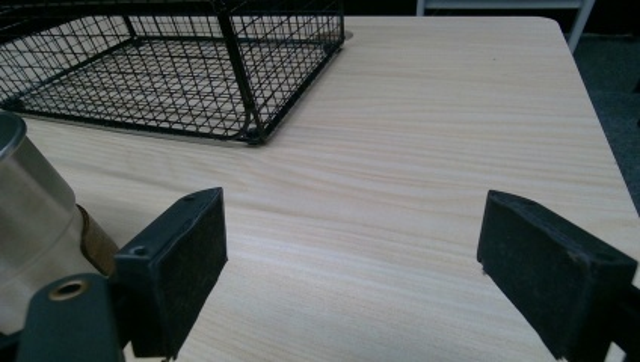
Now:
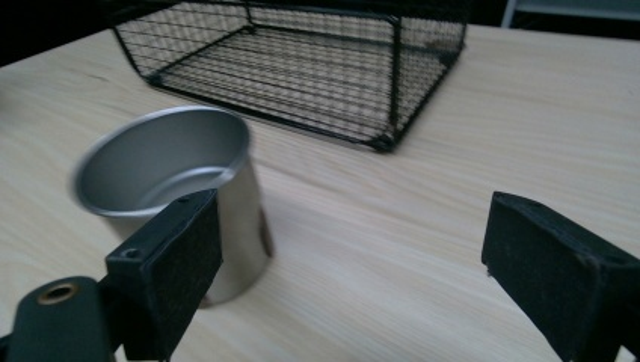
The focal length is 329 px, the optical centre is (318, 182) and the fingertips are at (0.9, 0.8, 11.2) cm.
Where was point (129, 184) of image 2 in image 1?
out of view
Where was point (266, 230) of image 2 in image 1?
[91, 248]
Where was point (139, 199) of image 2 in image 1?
out of view
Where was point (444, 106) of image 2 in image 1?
[323, 92]
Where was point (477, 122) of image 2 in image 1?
[354, 103]
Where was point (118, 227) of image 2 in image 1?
out of view
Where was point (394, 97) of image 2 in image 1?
[243, 86]
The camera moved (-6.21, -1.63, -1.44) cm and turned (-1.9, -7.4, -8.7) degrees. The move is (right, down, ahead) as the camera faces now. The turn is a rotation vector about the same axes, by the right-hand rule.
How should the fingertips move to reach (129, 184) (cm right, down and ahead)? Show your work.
Match in image 1: out of view, so can't triangulate
Estimated depth ≈ 17.3 cm
Right of the camera ≈ -10.1 cm
Down from the camera ≈ 0.1 cm
From the fingertips = (right, down, depth) − fingertips = (-10.1, 0.1, 17.3) − (0.9, 0.8, 11.2) = (-11.0, -0.7, 6.1) cm
Between the fingers? no
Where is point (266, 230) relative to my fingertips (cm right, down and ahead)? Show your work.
Match in image 1: (91, 248)
Lens distortion: small
With the camera's turn undone = (91, 248) rotated by (1.9, 7.4, 8.7) degrees = (144, 203)
Shift in x = 144 − 266 = -122 px
Pixels from centre = 144 − 318 = -174 px
Depth = (focal length × move right − pixels from centre × move ahead) / shift = (329 × (-6.21) − (-174) × (-1.44)) / (-122) = (-2043.09 − 250.56) / (-122) = -2293.65 / (-122) = 18.8 cm
Right of the camera = (x − centre x) × depth / focal length = (266 − 318) × 18.8 / 329 = -3.0 cm
Down from the camera = (y − centre y) × depth / focal length = (230 − 182) × 18.8 / 329 = 2.7 cm
From the fingertips = (right, down, depth) − fingertips = (-3.0, 2.7, 18.8) − (0.9, 0.8, 11.2) = (-3.9, 1.9, 7.6) cm
Between the fingers? no
